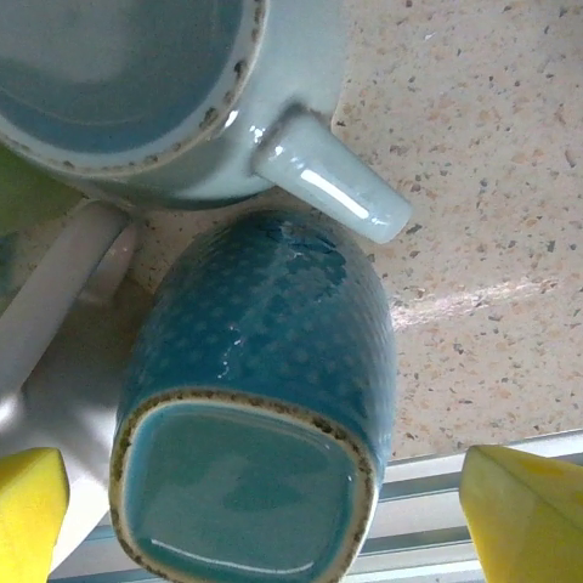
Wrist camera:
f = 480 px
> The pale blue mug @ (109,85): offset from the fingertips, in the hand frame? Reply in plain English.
2.3 centimetres to the left, 6.9 centimetres up and 0.9 centimetres forward, gripper frame.
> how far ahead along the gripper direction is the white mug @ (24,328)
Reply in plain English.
Approx. 3.3 centimetres.
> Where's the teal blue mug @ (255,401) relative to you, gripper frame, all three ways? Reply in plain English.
The move is 0.2 centimetres to the left, 2.0 centimetres up and 0.3 centimetres back.
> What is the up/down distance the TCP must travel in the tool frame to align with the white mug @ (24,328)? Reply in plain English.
1.3 centimetres up in the tool frame.
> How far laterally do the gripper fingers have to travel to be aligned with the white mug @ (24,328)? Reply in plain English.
5.9 centimetres to the left, approximately.
